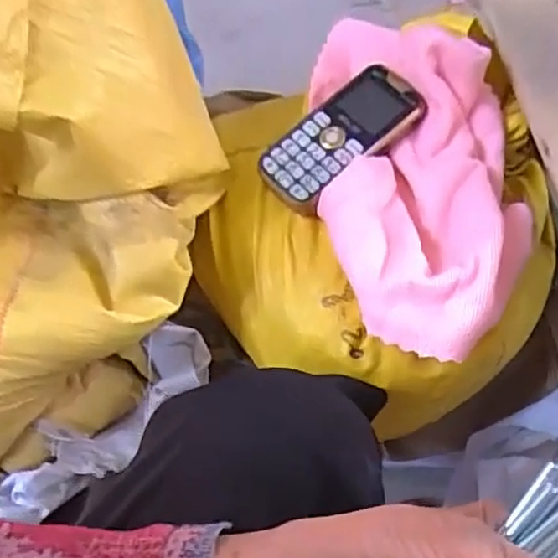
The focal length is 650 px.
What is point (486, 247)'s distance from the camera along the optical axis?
44.0cm

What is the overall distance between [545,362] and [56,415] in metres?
0.41

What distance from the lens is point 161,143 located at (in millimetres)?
462

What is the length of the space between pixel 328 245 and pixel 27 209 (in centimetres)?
23.0

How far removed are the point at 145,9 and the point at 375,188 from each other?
0.588ft

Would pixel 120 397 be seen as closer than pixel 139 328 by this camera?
No

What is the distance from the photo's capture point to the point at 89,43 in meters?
0.43

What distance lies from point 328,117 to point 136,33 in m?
0.14

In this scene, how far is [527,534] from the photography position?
25.4 centimetres

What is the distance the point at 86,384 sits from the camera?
55.1 cm

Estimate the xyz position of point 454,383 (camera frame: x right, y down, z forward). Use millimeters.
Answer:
(131, 80, 465)

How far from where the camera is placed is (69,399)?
0.54 m

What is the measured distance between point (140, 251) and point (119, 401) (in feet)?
0.58

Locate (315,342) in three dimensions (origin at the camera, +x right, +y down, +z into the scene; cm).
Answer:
(2.8, 5.1, 47.6)

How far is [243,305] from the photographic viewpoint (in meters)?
0.52

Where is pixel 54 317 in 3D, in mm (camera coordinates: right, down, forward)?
(-143, 31, 441)

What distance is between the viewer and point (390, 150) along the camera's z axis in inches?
19.80

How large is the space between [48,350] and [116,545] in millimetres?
173

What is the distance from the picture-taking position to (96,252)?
48.2 centimetres
